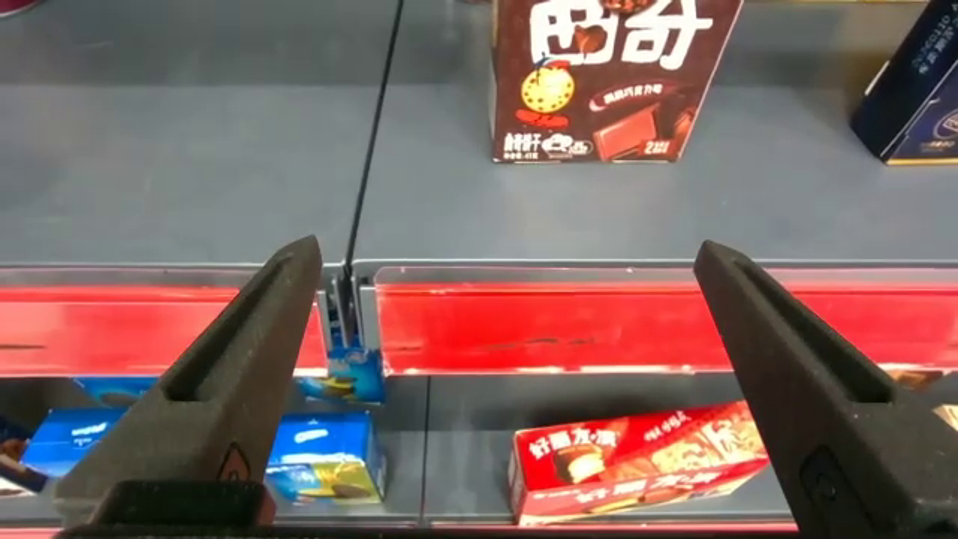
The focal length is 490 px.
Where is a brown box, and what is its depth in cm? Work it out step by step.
Location: (603, 62)
Opposite edges: (494, 80), (710, 80)
Span in pixels = 710 - 494 = 216 px
True span: about 8.9 cm
Distance = focal length * true span / span in pixels = 490 * 8.9 / 216 = 20.2 cm
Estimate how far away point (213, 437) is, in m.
0.070
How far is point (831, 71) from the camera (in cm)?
28.8
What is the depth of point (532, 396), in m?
0.576
